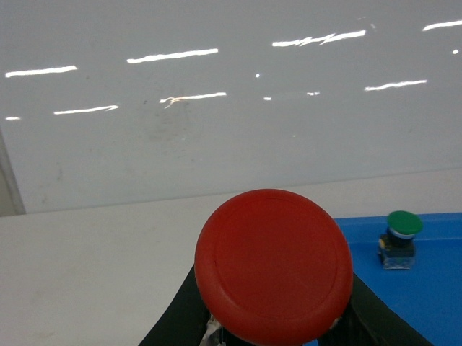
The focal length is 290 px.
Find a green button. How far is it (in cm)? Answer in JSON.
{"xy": [405, 223], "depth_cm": 34.9}
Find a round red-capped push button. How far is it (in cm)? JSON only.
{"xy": [273, 267], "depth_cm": 6.4}
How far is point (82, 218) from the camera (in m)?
0.55
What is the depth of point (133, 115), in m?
0.53
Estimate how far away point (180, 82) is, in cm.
51.5
